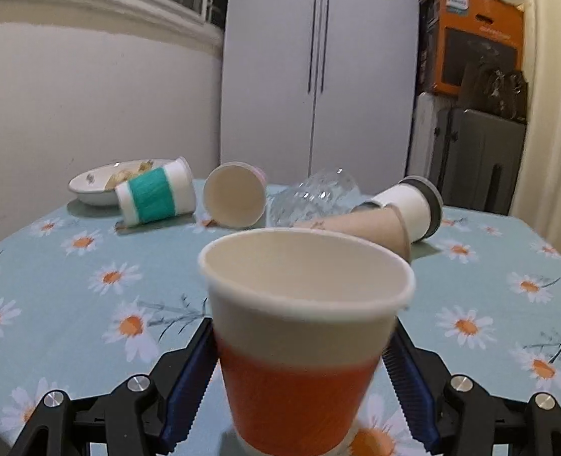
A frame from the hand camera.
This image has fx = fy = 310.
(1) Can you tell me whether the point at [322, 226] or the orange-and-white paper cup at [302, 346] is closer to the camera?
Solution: Looking at the point at [322, 226] and the orange-and-white paper cup at [302, 346], the camera sits closer to the orange-and-white paper cup at [302, 346].
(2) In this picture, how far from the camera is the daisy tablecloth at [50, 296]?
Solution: In camera coordinates, the daisy tablecloth at [50, 296] has a depth of 21.6 cm.
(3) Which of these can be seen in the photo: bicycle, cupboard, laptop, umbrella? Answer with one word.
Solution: Cupboard
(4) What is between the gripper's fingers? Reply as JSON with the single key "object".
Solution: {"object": "orange and white cup"}
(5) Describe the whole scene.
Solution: A black gripper is at a cup in the foreground, over a light blue surface printed with white flowers. Several more cups lie on their sides further back, near a white bowl with something in it. Behind them are tall pale cabinet doors, a dark suitcase and some stacked items.
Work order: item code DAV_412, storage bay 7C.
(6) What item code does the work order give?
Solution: DAV_412
